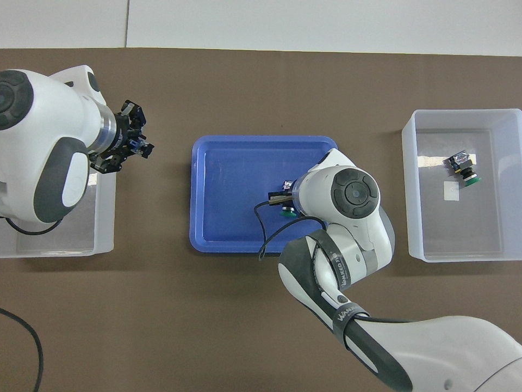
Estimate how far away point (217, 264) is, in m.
0.86
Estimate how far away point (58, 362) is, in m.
0.82
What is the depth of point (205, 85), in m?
0.92
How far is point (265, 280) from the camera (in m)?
0.85
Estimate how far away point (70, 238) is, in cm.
85.3
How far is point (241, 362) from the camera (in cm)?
82.6
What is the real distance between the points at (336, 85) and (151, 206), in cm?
53.4
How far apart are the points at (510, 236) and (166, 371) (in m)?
0.83
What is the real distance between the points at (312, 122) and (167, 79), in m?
0.38
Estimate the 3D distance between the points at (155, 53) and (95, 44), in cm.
15.4
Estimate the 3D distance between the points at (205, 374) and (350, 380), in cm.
32.0
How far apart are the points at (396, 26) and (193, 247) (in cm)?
74.3
